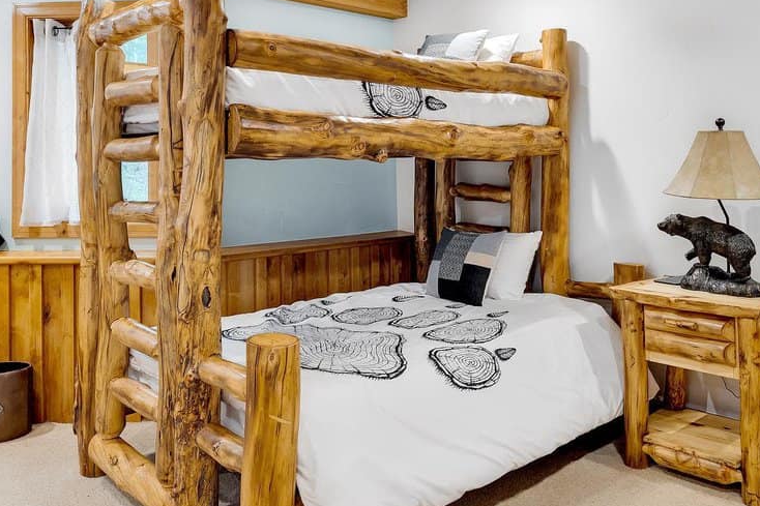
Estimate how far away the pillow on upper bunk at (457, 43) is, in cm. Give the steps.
Opposite edges: (417, 51), (484, 44)
Actual size ≈ 34.4 cm
Size in the image = √((484 − 417)² + (51 − 44)²) = 67 px
Focal length ≈ 740 px
Depth = focal length × actual size / size in the image = 740 × 34.4 / 67 = 379.9 cm
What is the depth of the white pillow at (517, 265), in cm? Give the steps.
Opposite edges: (523, 232), (501, 299)
Actual size ≈ 34.6 cm
Size in the image = √((523 − 501)² + (299 − 232)²) = 71 px
Depth = focal length × actual size / size in the image = 740 × 34.6 / 71 = 360.6 cm
